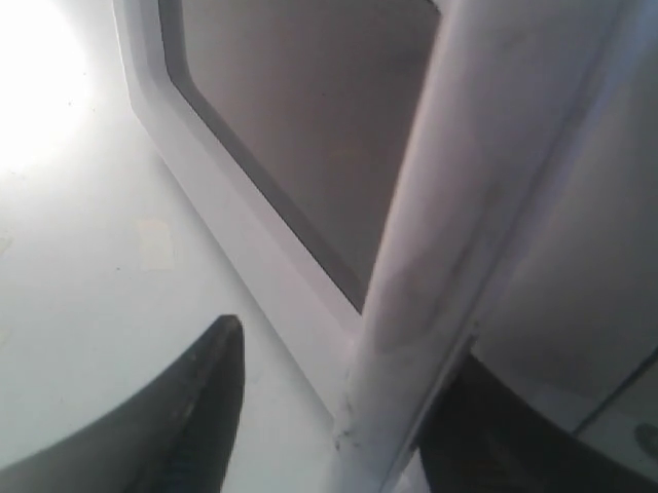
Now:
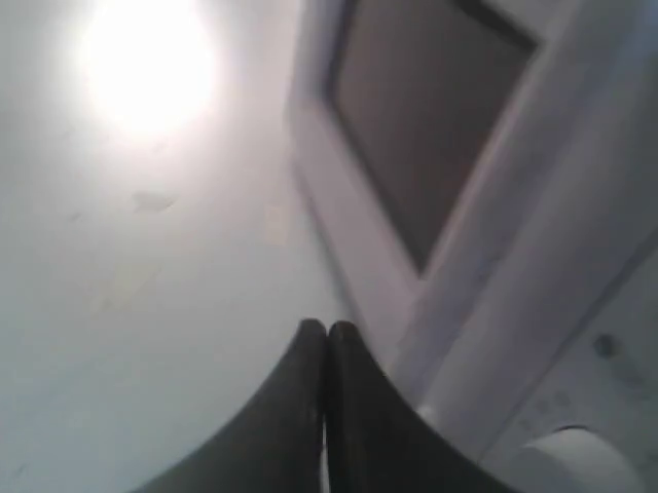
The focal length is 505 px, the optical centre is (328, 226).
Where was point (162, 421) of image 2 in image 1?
out of view
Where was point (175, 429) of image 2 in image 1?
out of view
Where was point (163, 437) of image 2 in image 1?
out of view
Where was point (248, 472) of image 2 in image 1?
on the gripper
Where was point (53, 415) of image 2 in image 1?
out of view
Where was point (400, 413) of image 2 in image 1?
on the gripper
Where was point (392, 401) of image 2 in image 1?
on the gripper
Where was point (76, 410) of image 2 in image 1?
out of view
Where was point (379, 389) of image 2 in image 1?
on the gripper
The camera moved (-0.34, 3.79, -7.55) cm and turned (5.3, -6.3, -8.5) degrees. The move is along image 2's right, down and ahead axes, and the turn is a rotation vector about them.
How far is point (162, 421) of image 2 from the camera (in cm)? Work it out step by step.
Same point in image 1: out of view, so can't triangulate
Depth ≈ 24.6 cm
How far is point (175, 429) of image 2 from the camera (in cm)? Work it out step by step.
Same point in image 1: out of view, so can't triangulate
Depth ≈ 24.4 cm
